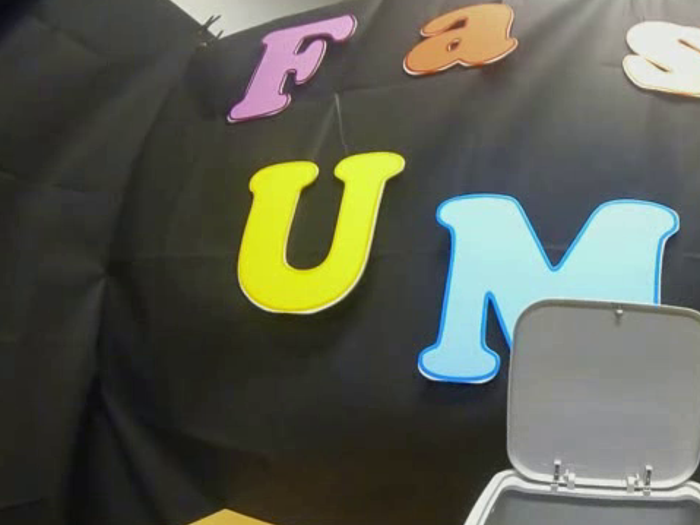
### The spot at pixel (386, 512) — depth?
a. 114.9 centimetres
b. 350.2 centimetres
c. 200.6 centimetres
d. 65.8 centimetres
d.

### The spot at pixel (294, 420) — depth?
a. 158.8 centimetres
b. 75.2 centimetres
b.

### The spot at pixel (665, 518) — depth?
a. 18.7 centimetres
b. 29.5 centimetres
b.

